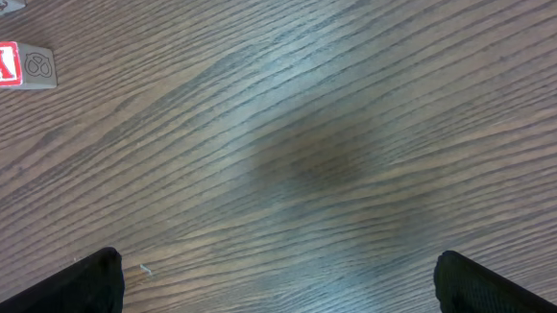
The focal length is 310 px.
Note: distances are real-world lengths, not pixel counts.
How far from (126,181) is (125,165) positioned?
0.044 feet

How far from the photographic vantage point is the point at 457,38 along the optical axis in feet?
0.698

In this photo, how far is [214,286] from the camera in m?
0.262

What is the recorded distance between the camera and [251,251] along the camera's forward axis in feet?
0.833

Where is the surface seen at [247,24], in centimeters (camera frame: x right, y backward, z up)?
(-2.3, -22.6, 9.7)

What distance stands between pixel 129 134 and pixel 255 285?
159 mm

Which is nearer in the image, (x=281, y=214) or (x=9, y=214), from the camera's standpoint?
(x=281, y=214)

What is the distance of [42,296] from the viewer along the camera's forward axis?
0.220ft

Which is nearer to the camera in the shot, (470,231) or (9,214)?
(470,231)

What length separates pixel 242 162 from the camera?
0.243 meters

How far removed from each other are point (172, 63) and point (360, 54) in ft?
0.461

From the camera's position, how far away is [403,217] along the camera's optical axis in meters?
0.236

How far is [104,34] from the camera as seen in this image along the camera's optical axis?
239 millimetres

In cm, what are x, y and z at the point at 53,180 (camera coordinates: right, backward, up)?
(-18.8, -26.3, -2.0)

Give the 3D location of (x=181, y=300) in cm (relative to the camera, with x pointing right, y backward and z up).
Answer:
(-8.3, -26.8, -12.3)

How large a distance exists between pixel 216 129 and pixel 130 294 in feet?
0.540

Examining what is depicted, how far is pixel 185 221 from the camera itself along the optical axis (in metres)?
0.256

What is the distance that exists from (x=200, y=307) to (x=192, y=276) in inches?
1.12

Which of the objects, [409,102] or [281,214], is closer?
[409,102]

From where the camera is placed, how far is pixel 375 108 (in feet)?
0.741

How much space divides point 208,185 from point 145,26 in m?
0.130
